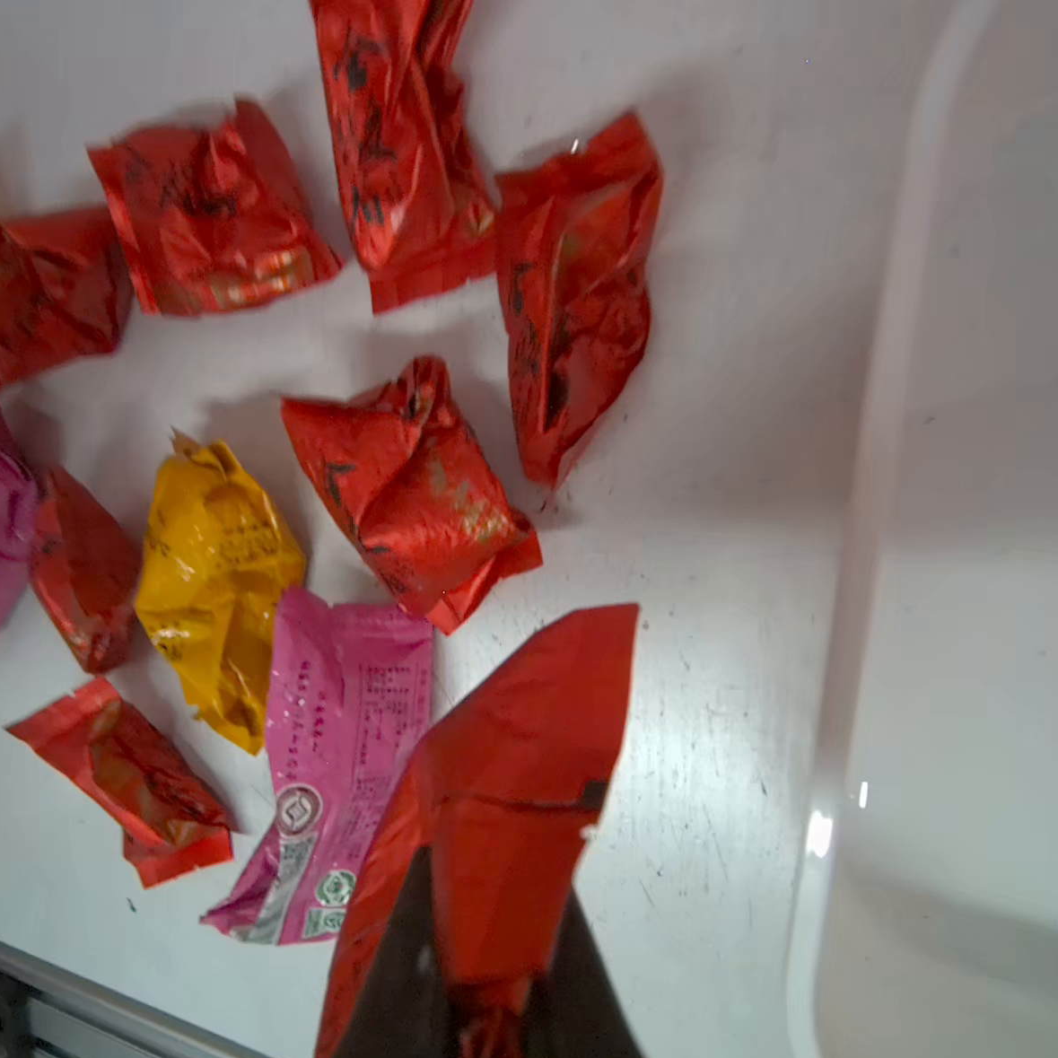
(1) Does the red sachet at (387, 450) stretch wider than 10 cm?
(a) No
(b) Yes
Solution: a
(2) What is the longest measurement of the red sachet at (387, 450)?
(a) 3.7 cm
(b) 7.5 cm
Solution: b
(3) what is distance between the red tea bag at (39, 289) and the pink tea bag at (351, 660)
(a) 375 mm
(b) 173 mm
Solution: b
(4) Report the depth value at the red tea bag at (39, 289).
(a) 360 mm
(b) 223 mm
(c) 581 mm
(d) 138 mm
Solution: b
